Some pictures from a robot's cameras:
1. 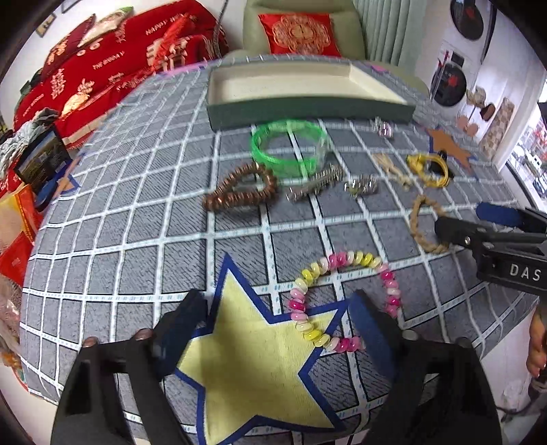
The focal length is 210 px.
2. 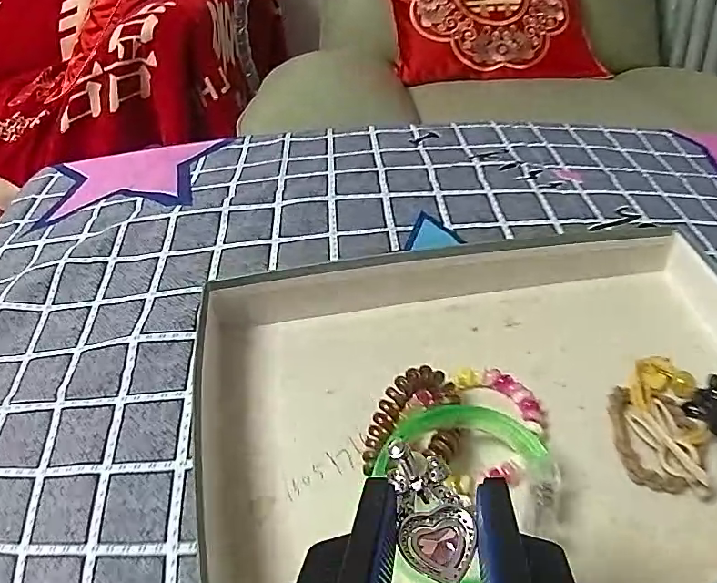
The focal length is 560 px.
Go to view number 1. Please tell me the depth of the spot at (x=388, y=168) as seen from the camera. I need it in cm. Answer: Its depth is about 18.3cm.
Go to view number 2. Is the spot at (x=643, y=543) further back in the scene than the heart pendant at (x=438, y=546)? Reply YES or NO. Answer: YES
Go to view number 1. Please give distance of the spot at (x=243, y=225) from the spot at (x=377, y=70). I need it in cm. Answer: Estimated: 65.7cm.
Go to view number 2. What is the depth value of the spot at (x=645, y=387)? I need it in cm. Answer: 24.0cm from the camera.
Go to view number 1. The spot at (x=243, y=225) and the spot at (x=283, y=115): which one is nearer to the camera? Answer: The closer one is the spot at (x=243, y=225).
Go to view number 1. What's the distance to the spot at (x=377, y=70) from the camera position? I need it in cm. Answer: Roughly 43.8cm.
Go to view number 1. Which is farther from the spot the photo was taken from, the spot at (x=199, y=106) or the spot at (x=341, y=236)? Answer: The spot at (x=199, y=106) is the farther one.
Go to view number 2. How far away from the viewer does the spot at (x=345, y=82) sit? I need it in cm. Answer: Estimated at 78.0cm.
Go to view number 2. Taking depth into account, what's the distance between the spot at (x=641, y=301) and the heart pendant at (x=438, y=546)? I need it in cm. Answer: Close to 25.4cm.
